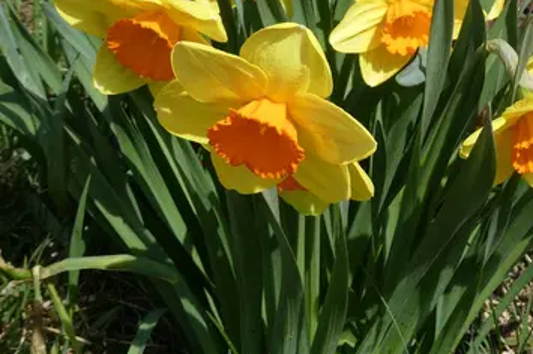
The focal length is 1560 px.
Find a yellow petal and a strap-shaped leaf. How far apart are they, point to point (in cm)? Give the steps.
Yellow petal: pixel (216, 75), depth: about 60.9 cm
Strap-shaped leaf: pixel (437, 50), depth: about 64.6 cm
Offset in the image plane: about 8.8 cm
Depth offset = 64.6 - 60.9 = 3.7 cm
Straight-line distance = sqrt(offset in the image plane^2 + depth offset^2) = sqrt(8.8^2 + 3.7^2) = 9.5 cm
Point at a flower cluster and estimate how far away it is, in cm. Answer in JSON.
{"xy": [385, 38], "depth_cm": 66.4}
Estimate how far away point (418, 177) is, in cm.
70.1
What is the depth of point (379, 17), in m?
0.67
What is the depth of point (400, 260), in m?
0.72
